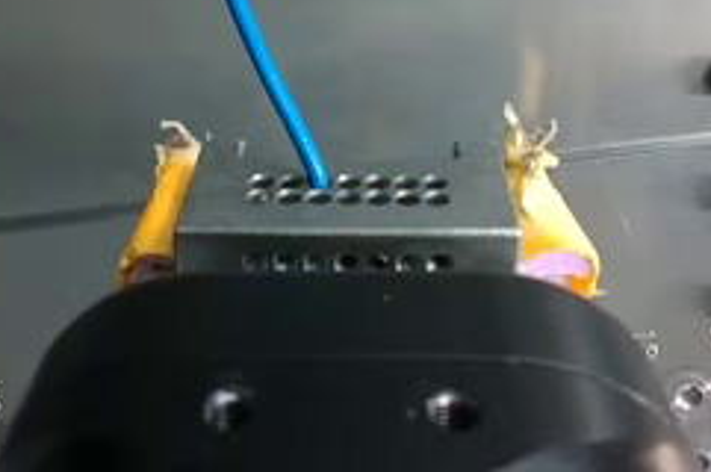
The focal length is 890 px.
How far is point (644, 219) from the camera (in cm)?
25.3
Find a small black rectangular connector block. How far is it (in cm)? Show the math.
Location: (411, 213)
Edge pixels: (183, 214), (511, 210)
Size in the image = √((511 − 183)² + (214 − 210)²) = 328 px
Real size ≈ 4.1 cm
Depth = focal length × real size / size in the image = 890 × 4.1 / 328 = 11.1 cm
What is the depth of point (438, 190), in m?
0.116
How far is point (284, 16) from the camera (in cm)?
24.6
